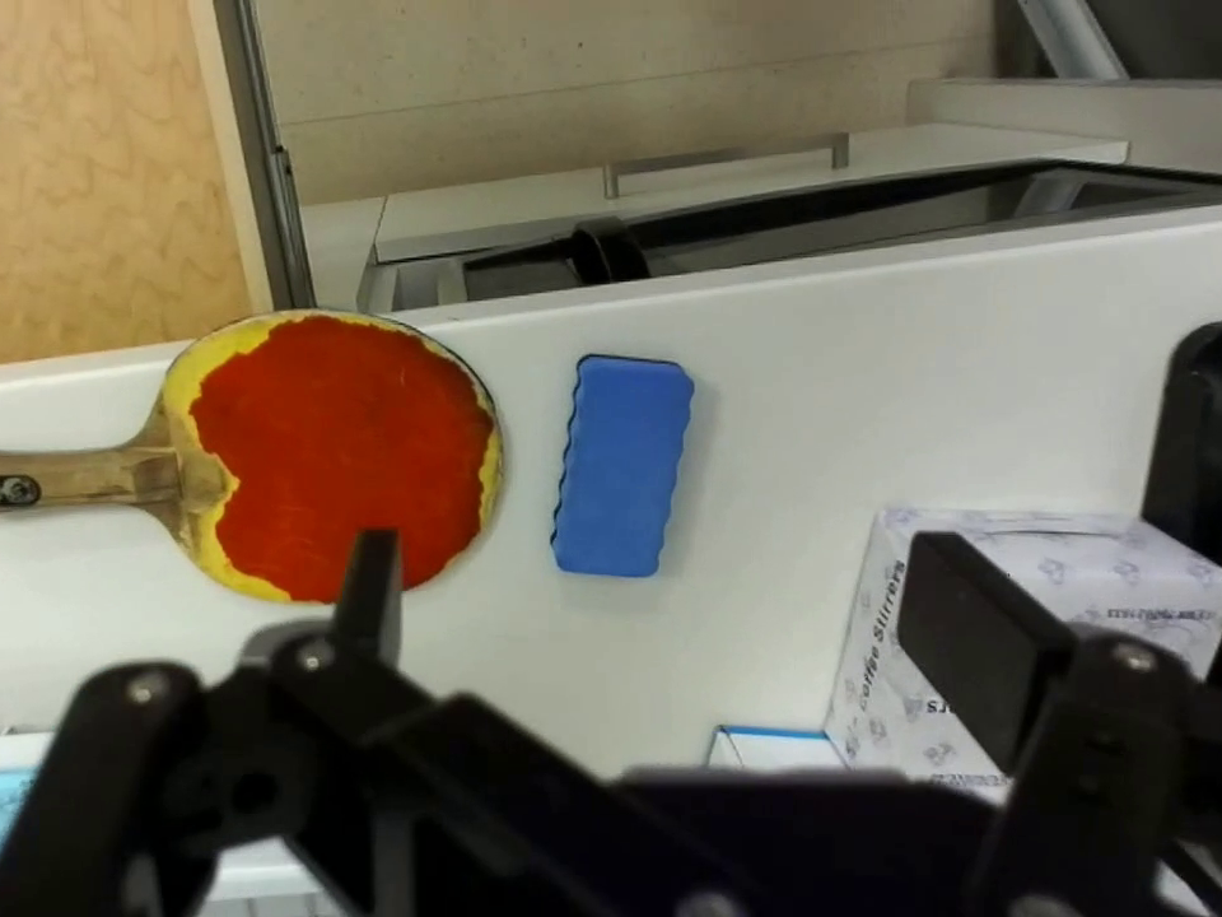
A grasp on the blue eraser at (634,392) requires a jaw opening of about 55 millimetres.
